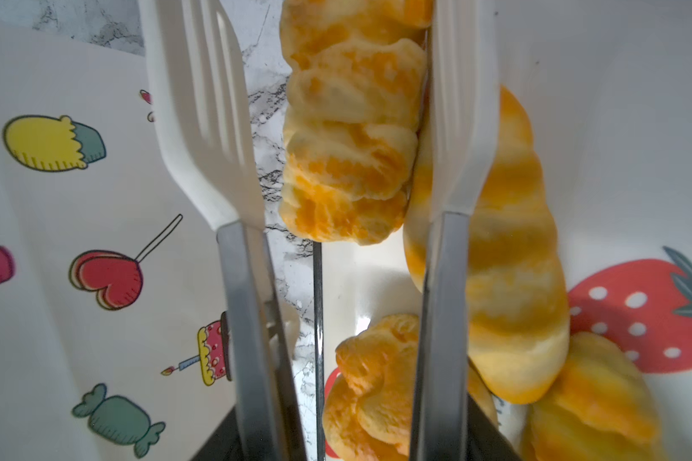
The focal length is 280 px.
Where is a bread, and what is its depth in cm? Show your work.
Location: (355, 22)
Edge pixels: (288, 108), (419, 109)
Size in the image = √((419 - 288)² + (109 - 108)²) = 131 px
Real size ≈ 5.2 cm
Distance from the camera = focal length · real size / size in the image = 280 · 5.2 / 131 = 11.1 cm
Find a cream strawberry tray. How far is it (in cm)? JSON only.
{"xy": [637, 61], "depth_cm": 10.4}
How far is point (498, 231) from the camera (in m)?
0.10
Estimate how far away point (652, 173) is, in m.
0.11
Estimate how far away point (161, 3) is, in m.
0.07
